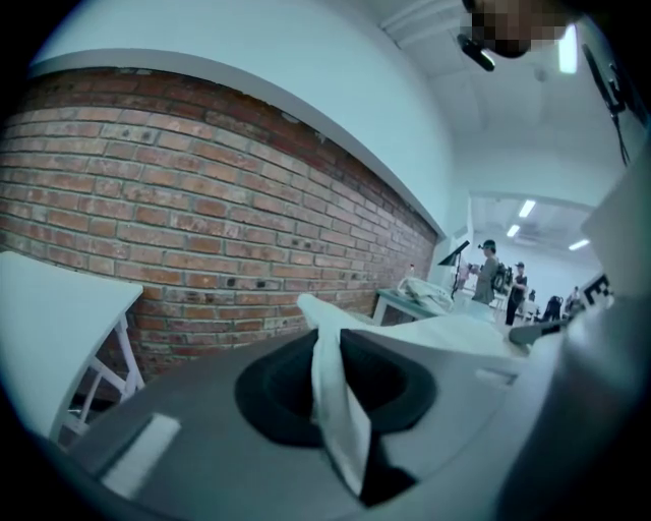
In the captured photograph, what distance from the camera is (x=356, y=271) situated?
2.843ft

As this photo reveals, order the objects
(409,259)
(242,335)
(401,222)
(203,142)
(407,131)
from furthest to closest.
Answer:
(409,259)
(401,222)
(407,131)
(242,335)
(203,142)

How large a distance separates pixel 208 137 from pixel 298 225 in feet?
1.45

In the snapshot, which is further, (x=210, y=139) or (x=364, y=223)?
(x=364, y=223)

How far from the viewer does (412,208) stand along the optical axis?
1166 millimetres

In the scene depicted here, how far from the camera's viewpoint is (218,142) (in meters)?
0.35

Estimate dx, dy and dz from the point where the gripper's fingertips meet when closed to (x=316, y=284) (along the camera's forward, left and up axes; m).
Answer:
(0.599, 0.057, -0.077)

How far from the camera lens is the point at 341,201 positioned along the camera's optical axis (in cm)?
70.1

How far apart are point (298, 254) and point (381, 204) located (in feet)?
2.04

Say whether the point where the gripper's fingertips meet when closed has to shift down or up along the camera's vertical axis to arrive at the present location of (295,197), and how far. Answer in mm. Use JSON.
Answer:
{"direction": "up", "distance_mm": 281}

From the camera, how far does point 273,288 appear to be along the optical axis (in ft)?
1.90

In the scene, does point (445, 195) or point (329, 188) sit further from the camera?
point (445, 195)

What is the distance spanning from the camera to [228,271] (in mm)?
467

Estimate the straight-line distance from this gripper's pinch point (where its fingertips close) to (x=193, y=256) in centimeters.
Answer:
51.2

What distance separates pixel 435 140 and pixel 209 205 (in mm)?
1766

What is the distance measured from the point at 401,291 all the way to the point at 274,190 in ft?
3.00

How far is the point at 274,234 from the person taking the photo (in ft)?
1.78

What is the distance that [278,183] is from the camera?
1.674 ft

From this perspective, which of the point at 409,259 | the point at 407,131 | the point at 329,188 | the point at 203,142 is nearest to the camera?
the point at 203,142

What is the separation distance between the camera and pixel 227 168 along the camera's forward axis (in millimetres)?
397

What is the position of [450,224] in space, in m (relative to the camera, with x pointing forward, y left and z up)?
(1.632, -1.571, 0.414)

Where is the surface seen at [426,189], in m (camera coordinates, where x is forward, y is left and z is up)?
(0.989, -0.754, 0.509)

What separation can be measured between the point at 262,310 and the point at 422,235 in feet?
5.14

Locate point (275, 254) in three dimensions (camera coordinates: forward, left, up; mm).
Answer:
(560, 197, 7)

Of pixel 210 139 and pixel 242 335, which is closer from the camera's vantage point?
pixel 210 139

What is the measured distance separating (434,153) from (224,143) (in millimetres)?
1544

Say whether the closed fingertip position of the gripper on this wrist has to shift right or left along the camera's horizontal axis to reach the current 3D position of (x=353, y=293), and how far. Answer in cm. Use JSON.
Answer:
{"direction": "right", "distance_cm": 14.9}
